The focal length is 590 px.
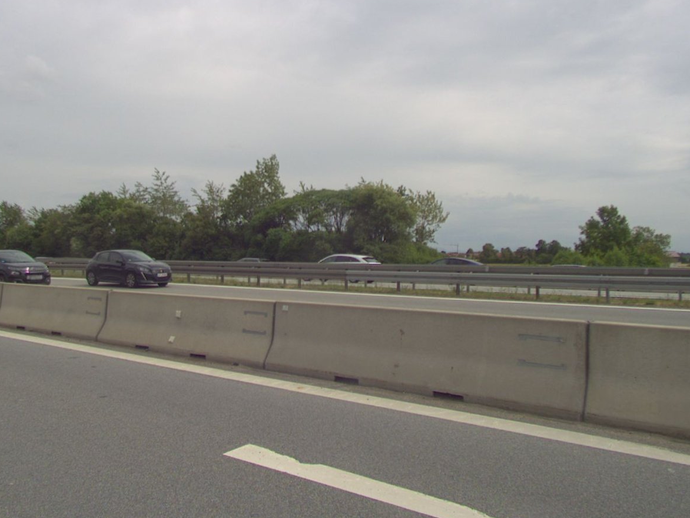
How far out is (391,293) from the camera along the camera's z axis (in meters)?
20.1

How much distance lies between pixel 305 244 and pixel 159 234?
23.7 metres

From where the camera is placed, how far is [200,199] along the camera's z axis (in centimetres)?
7263

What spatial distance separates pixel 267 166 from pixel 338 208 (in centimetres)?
1376

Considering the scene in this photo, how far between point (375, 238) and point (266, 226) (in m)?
12.9

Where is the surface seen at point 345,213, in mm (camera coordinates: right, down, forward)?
(-11, -3990, 52600)

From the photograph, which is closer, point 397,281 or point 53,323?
point 53,323

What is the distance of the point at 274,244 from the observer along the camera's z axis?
53906 mm

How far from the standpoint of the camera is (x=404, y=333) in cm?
639

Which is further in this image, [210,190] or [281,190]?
[210,190]

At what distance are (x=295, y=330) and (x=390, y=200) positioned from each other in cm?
4568

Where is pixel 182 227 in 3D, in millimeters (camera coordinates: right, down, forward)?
(-19754, -3741, 69326)

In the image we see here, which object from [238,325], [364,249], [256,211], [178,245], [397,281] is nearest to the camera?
[238,325]

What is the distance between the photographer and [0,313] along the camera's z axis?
419 inches

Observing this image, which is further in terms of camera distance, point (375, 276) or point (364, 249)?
point (364, 249)

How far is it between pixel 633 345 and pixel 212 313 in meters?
4.89

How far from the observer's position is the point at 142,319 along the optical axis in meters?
8.63

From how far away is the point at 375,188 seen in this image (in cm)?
5758

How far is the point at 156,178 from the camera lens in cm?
7233

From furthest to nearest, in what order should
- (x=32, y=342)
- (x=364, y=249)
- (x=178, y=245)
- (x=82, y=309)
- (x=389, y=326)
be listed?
1. (x=178, y=245)
2. (x=364, y=249)
3. (x=82, y=309)
4. (x=32, y=342)
5. (x=389, y=326)

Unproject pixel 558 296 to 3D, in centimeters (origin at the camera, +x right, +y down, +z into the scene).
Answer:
(606, 102, 1821)

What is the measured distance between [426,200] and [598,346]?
52.5 m

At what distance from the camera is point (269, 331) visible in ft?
23.9
